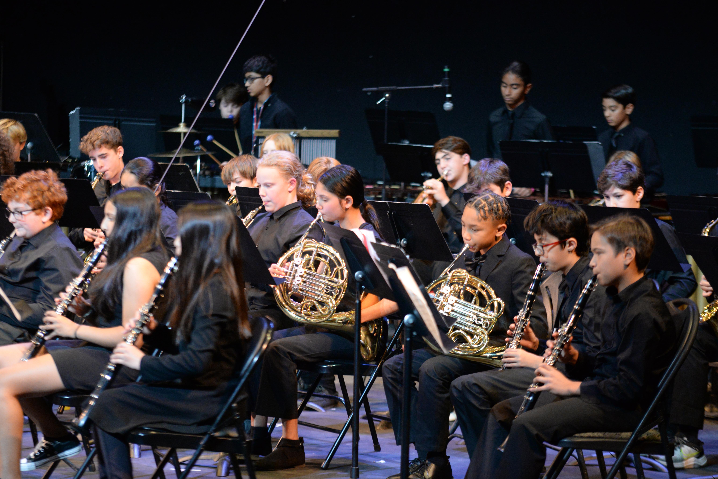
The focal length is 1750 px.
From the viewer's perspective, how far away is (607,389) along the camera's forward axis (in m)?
5.77

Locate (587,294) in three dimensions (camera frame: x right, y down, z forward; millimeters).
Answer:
(805, 193, 6155)

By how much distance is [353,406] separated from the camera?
7640mm

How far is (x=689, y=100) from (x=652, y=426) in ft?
34.1

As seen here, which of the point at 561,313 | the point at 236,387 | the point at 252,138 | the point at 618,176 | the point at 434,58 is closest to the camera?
the point at 236,387

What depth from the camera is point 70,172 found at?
1470cm

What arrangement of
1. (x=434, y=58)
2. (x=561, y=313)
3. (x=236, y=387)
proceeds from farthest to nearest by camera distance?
1. (x=434, y=58)
2. (x=561, y=313)
3. (x=236, y=387)

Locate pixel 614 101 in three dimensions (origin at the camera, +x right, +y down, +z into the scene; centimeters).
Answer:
(186, -101, 1274)

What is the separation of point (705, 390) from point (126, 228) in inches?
131

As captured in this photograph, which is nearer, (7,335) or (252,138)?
(7,335)

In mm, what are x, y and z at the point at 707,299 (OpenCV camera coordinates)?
(1671, 288, 8364)

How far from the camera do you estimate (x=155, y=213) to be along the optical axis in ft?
20.5

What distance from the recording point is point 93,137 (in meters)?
10.9

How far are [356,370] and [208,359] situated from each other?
4.73ft

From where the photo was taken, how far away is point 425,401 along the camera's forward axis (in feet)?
24.0

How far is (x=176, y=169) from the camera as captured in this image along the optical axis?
438 inches

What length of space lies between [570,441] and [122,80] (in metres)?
15.7

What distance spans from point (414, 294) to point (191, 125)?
7261 mm

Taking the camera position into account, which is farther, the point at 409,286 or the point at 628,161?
the point at 628,161

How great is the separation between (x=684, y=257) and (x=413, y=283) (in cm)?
370

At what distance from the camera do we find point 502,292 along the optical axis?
737cm

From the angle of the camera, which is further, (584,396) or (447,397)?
(447,397)

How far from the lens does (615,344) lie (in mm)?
5937
